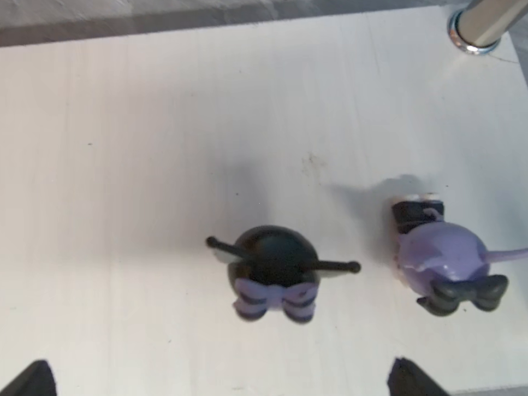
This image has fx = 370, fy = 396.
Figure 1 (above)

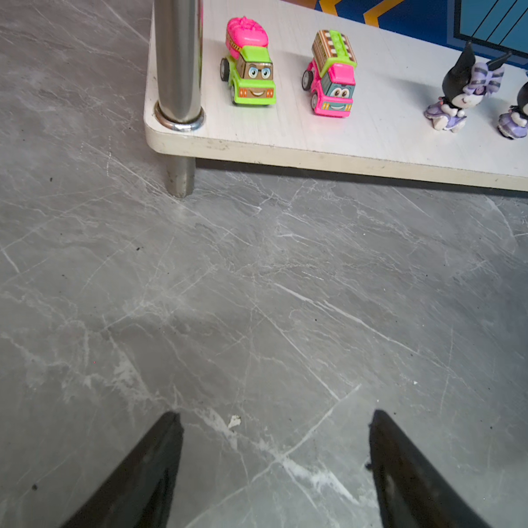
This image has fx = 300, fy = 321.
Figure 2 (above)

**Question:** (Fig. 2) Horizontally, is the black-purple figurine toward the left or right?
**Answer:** right

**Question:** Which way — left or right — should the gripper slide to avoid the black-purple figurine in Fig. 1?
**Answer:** left

